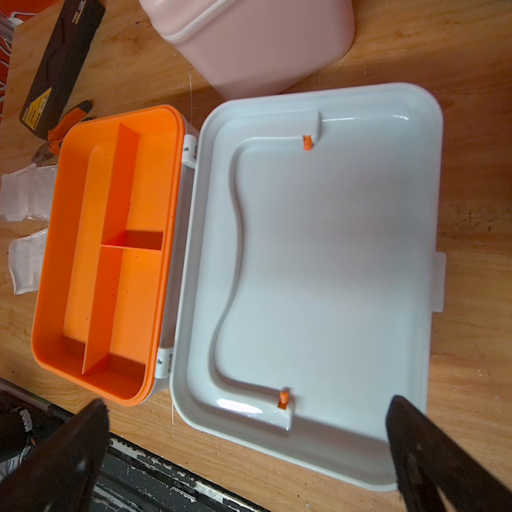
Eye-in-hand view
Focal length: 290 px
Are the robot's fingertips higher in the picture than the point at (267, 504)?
Yes.
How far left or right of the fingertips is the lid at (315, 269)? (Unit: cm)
4.5 centimetres right.
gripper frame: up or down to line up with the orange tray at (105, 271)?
Down.
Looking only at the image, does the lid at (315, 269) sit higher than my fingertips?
Yes.
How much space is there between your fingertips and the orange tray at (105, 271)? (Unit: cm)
Around 20.8 centimetres.
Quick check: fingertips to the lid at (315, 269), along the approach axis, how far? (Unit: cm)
Around 11.2 centimetres.
